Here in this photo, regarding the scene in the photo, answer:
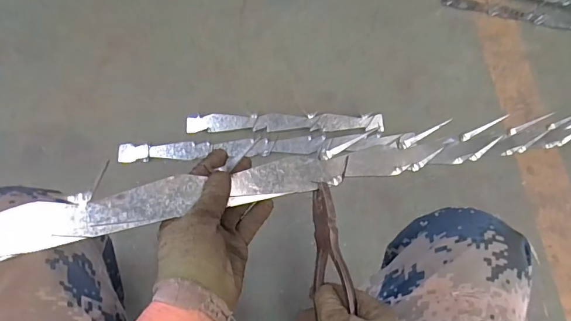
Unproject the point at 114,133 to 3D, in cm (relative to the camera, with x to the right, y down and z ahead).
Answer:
(-36.8, -5.7, 86.1)

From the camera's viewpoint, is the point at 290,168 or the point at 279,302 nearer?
the point at 290,168

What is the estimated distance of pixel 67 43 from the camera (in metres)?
0.937

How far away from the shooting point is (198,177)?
0.416 meters

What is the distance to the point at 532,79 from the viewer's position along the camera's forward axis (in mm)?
988

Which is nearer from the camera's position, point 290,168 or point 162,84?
point 290,168

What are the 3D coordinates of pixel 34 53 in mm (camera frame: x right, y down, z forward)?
(-581, -249, 924)

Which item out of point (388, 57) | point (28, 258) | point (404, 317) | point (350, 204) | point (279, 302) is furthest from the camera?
point (388, 57)

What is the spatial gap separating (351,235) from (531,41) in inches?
27.73

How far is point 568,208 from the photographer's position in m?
0.901

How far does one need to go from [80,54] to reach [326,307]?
84.8cm

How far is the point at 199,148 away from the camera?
2.876ft

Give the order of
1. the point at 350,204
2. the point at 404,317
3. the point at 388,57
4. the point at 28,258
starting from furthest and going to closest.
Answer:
the point at 388,57
the point at 350,204
the point at 404,317
the point at 28,258

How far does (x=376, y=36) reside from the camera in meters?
1.030

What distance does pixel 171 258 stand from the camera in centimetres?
34.7

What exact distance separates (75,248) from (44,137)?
0.576 m

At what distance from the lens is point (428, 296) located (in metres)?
0.411

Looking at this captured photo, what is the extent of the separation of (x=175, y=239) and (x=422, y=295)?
25.7 cm

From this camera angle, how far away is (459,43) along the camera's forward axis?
40.45 inches

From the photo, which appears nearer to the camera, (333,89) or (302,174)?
(302,174)

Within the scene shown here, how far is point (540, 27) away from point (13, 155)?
1.288 meters

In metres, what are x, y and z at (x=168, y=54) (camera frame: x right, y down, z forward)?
(-0.279, -0.251, 0.948)

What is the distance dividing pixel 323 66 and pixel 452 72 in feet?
1.062
